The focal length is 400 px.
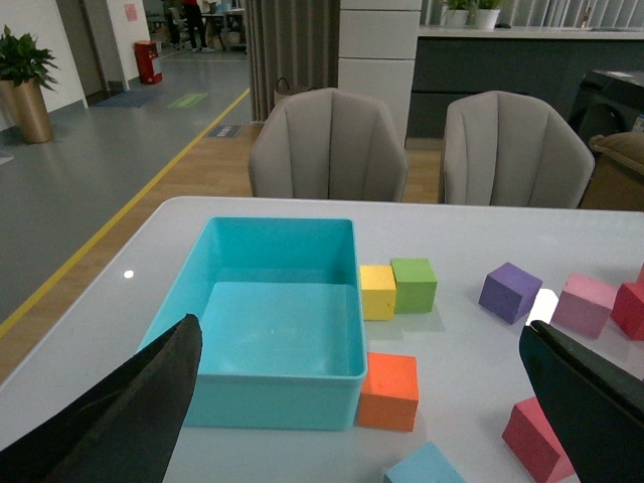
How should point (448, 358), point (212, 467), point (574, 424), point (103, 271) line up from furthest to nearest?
point (103, 271) → point (448, 358) → point (212, 467) → point (574, 424)

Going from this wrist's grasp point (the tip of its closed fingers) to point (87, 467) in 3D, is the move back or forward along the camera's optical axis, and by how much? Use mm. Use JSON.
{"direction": "back", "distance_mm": 42}

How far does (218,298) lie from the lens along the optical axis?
2.072ft

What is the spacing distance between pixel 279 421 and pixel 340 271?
1.005ft

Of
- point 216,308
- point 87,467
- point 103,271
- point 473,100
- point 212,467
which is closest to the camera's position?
point 87,467

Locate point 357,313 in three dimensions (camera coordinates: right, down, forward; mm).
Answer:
(42, 79, 473)

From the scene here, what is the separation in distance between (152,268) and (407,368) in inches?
19.08

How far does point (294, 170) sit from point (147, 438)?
1.087 meters

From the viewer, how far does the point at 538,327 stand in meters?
0.095

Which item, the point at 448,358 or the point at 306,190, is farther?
the point at 306,190

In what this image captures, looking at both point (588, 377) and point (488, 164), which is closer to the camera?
point (588, 377)

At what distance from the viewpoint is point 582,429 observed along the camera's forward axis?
8.1 centimetres

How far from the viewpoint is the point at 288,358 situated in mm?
528

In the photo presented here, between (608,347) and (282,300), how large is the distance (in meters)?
0.470

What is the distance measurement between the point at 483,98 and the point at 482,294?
2.220 ft

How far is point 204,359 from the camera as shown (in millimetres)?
525

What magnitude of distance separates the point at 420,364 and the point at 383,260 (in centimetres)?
24.6

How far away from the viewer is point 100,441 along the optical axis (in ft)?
0.205

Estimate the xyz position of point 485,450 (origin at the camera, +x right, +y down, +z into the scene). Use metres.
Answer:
(0.175, 0.218, 0.425)

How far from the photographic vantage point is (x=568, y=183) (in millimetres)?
1101

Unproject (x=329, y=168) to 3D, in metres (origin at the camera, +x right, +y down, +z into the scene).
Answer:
(0.022, -0.218, 1.124)

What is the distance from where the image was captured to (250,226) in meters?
0.656

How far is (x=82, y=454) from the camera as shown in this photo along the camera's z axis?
0.059 meters

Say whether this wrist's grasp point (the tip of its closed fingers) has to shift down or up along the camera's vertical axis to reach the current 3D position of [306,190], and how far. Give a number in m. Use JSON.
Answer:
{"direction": "up", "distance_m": 0.182}

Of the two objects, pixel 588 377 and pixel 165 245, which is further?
pixel 165 245

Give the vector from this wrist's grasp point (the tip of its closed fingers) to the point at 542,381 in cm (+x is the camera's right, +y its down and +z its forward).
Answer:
(4.2, 1.0, -1.0)

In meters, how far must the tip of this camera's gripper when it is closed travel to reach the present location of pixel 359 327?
0.350
